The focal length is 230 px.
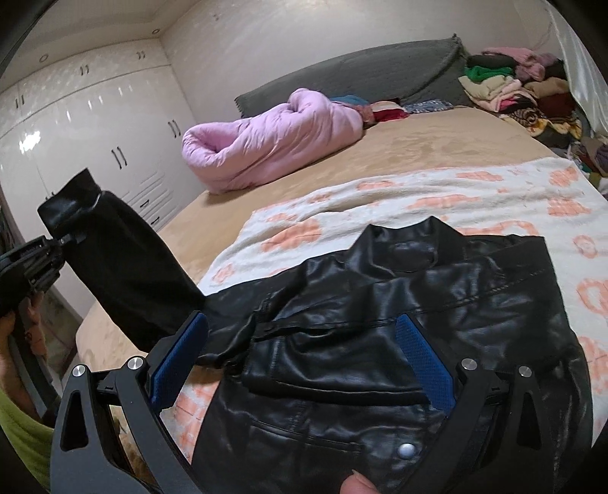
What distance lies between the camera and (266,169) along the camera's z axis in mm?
963

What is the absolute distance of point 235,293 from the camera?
1.288 feet

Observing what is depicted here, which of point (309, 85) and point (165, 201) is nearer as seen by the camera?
point (309, 85)

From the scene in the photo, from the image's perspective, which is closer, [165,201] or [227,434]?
[227,434]

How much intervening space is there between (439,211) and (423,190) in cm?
9.6

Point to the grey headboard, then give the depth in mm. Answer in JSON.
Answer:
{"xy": [361, 76], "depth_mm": 1444}

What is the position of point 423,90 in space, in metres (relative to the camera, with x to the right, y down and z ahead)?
(0.931, -1.224, 1.299)

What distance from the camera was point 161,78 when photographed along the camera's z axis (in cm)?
177.3

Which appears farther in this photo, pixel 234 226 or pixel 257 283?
pixel 234 226

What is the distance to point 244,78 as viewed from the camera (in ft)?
6.091

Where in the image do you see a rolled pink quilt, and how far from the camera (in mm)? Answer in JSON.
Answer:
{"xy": [274, 144], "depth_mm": 898}

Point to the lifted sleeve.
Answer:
[118, 266]

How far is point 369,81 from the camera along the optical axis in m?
1.442

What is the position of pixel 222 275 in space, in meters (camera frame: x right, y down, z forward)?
(-0.180, 0.059, 0.498)

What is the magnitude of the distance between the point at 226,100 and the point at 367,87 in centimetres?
150.7

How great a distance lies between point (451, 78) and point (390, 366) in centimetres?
200.5

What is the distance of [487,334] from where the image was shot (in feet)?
0.607

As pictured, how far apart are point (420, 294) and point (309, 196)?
44.9cm

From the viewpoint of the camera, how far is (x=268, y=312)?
327 millimetres

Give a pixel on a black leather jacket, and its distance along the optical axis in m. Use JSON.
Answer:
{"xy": [355, 355], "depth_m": 0.235}

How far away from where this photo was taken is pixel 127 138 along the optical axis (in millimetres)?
1536
